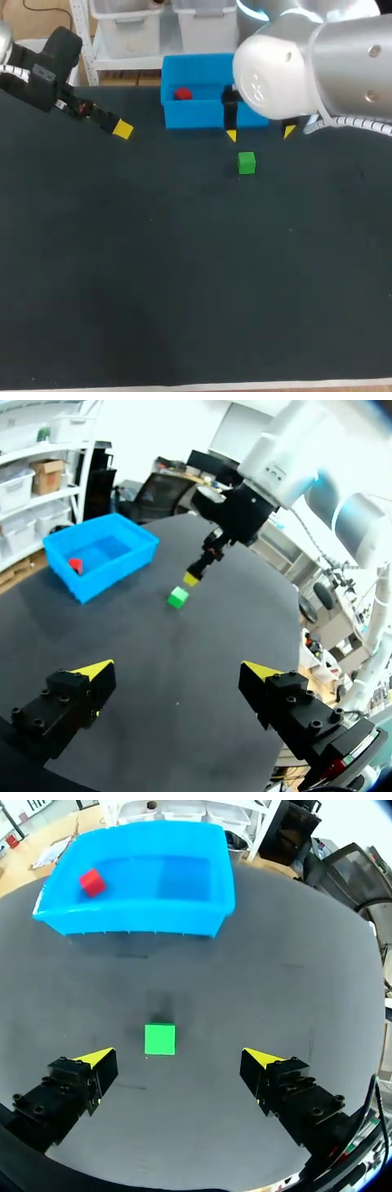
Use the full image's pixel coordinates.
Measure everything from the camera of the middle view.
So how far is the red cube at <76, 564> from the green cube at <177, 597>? Around 22.6 centimeters.
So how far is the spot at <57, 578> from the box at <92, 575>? Around 12.4 centimeters.
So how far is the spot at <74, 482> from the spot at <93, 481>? Around 24.7 centimeters.
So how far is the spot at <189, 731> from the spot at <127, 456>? Around 243.8 centimeters.
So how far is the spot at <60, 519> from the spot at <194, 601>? Around 141.6 centimeters.
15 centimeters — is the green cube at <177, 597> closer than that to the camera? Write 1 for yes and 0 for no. 0
